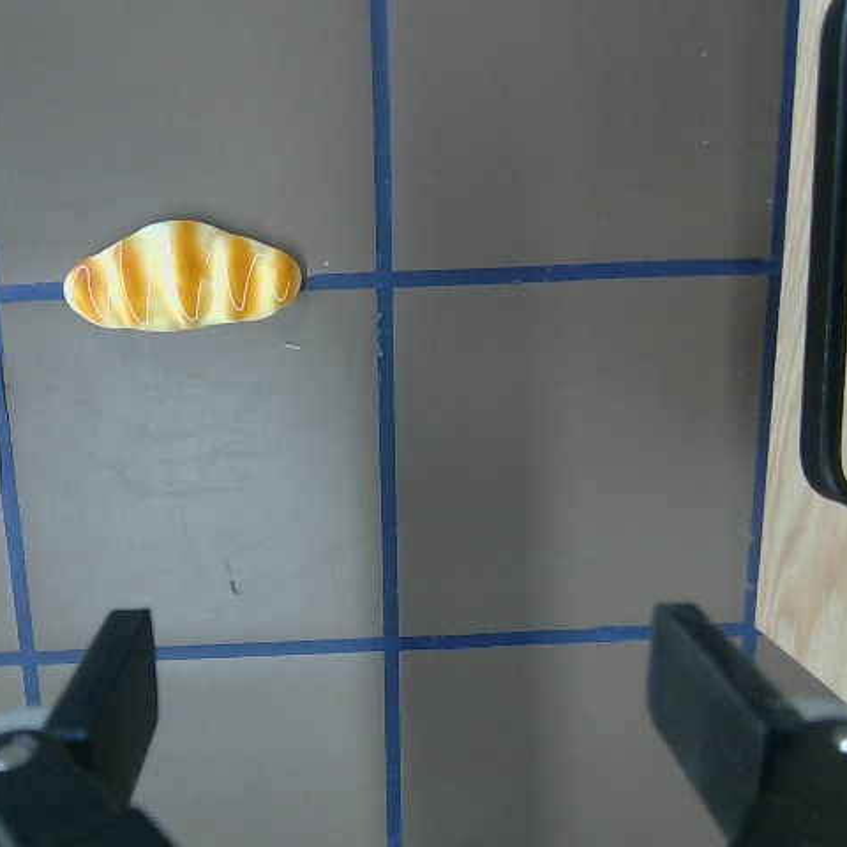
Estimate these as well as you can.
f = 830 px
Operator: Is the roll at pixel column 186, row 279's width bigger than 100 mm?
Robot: no
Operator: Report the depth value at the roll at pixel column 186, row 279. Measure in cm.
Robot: 46.9 cm or so.
